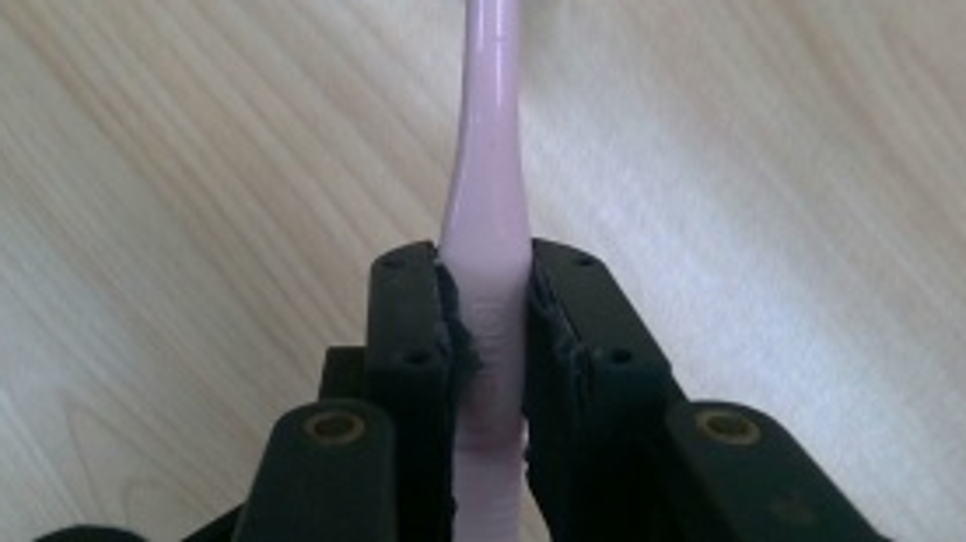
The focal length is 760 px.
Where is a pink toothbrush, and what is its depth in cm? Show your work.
Location: (491, 141)
Opposite edges: (442, 261), (530, 262)
Size in pixels = sqrt((530 - 442)**2 + (262 - 261)**2) = 88 px
Real size ~ 1.0 cm
Distance = focal length * real size / size in pixels = 760 * 1.0 / 88 = 8.6 cm
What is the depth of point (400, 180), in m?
0.21
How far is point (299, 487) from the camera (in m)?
0.06
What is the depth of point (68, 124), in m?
0.22
